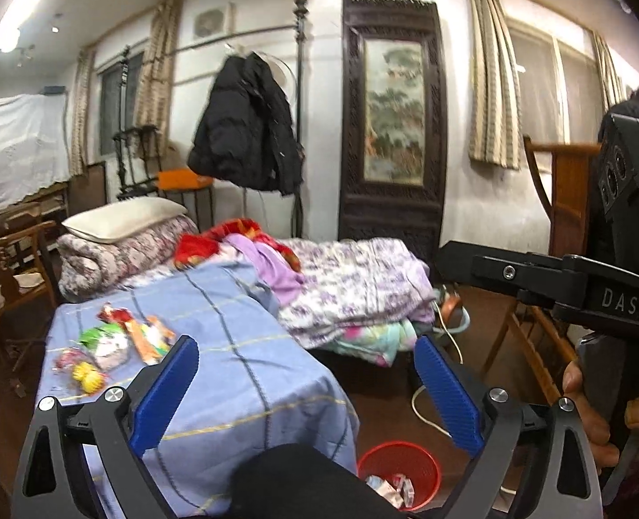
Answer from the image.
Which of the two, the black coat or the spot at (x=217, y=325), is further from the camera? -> the black coat
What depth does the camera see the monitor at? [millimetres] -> not in this picture
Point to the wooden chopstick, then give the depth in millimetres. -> not in this picture
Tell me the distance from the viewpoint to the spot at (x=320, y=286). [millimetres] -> 952 millimetres
